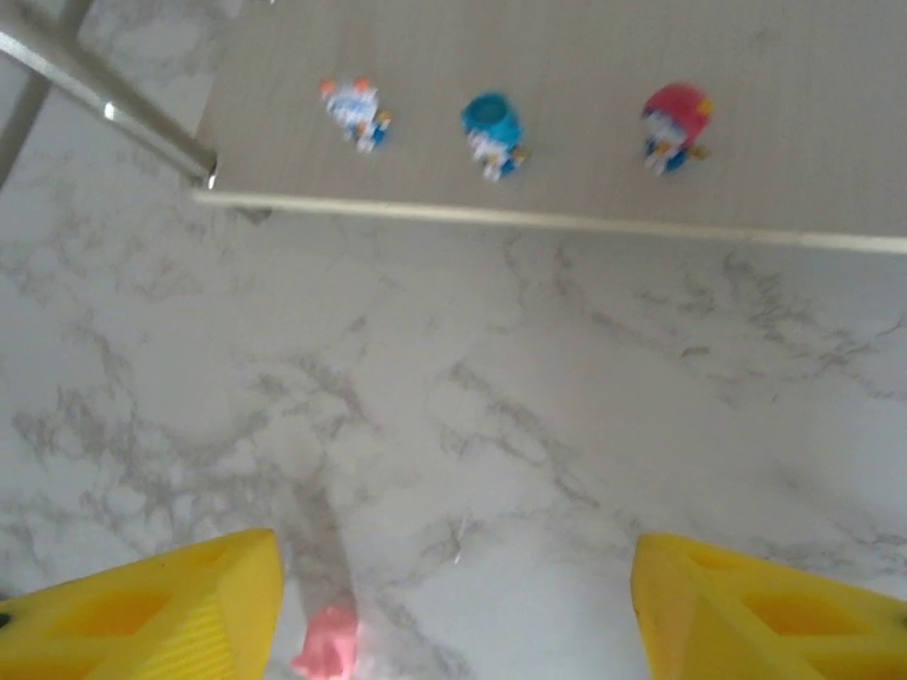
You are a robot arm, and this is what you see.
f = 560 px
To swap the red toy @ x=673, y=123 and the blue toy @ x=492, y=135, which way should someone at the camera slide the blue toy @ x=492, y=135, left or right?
right
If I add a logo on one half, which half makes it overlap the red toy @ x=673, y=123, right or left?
right
